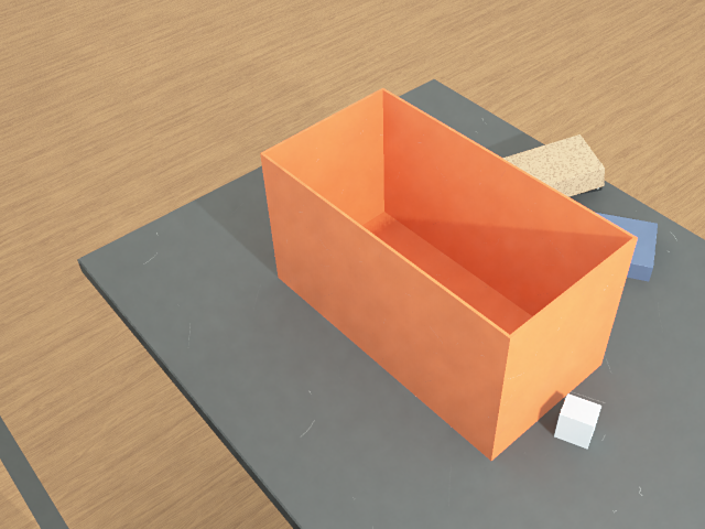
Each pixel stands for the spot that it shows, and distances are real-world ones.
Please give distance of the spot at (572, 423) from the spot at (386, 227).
0.426 m
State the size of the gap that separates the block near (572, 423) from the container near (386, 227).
0.016 m
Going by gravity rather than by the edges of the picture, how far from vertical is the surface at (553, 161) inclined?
81 degrees
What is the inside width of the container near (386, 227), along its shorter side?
0.199 m
